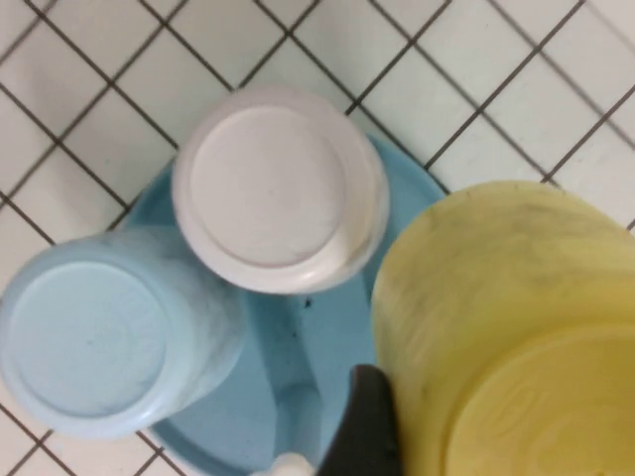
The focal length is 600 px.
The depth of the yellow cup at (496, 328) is 9.8 cm.
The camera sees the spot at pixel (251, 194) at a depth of 17.1 cm.
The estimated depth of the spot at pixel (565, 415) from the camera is 9.8 cm.
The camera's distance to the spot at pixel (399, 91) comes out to 30.3 cm.
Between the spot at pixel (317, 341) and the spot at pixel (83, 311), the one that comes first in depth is the spot at pixel (83, 311).
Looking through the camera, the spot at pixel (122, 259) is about 17.1 cm away.
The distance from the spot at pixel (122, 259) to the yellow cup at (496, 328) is 11.2 cm.
